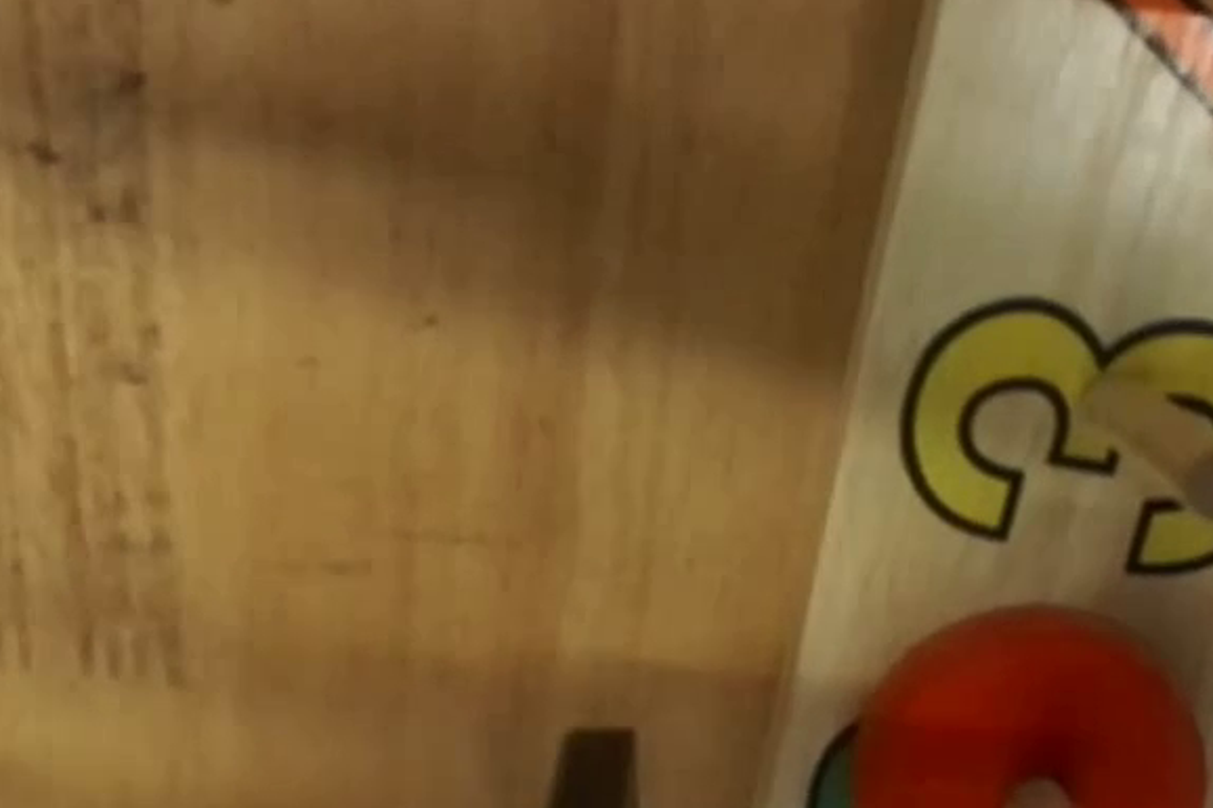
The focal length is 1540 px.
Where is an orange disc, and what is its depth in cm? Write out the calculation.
Location: (1027, 697)
Edges: (857, 775), (1203, 775)
Size in pixels = 1203 - 857 = 346 px
True size ~ 3.7 cm
Depth = focal length * true size / size in pixels = 1540 * 3.7 / 346 = 16.5 cm
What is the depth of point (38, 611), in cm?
17.3
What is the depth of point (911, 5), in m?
0.153
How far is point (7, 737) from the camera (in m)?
0.178
